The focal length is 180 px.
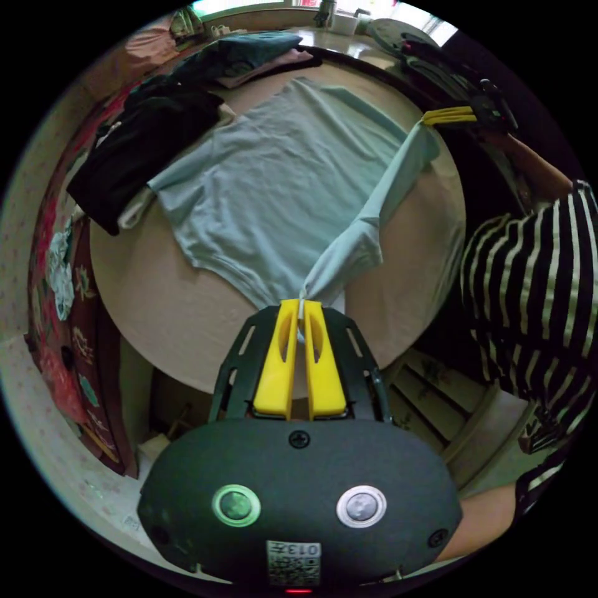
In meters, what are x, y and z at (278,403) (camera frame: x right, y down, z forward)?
(-0.010, 0.039, 0.062)

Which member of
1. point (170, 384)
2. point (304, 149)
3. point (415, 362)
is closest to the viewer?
point (304, 149)

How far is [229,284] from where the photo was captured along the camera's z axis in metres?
0.27

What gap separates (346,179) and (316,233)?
122mm

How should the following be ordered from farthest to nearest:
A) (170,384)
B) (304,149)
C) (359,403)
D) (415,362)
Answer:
(170,384) > (415,362) > (304,149) > (359,403)

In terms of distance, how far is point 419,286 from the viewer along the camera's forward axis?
11.68 inches

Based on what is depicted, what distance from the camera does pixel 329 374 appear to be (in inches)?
2.89

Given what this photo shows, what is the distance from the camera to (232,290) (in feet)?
0.89

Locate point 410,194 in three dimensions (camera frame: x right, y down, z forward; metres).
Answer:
(0.213, -0.218, 0.268)

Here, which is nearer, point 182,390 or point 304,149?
point 304,149

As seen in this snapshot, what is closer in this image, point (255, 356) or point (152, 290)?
point (255, 356)

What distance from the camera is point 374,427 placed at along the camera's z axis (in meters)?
0.05

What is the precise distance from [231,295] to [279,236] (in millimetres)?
123

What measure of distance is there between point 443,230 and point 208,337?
0.52m

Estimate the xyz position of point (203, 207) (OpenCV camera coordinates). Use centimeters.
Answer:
(-17.3, -16.8, 24.9)

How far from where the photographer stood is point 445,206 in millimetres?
277

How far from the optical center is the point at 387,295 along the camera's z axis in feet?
0.96

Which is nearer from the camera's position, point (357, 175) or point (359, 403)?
point (359, 403)

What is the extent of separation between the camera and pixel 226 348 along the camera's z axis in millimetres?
283

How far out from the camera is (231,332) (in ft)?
0.92

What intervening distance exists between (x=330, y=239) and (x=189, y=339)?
0.993 feet

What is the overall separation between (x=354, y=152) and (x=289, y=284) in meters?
0.28

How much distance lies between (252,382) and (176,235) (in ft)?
1.03
